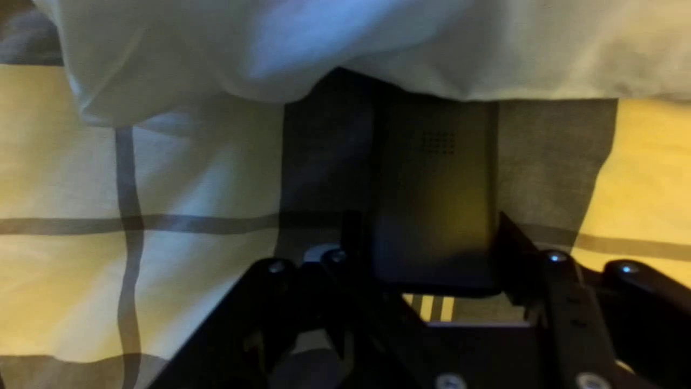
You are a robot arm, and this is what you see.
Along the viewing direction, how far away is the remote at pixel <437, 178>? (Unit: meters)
Roughly 0.143 m from the viewpoint.
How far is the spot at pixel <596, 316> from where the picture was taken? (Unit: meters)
The spot at pixel <596, 316> sits about 0.090 m away.
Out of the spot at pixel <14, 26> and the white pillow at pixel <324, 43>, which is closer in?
Going with the white pillow at pixel <324, 43>.
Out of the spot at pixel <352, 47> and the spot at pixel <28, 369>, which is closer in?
Looks like the spot at pixel <352, 47>.
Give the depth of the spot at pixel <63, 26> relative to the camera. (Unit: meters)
Somewhere near 0.122 m.
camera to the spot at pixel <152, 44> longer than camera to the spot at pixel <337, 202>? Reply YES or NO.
NO.
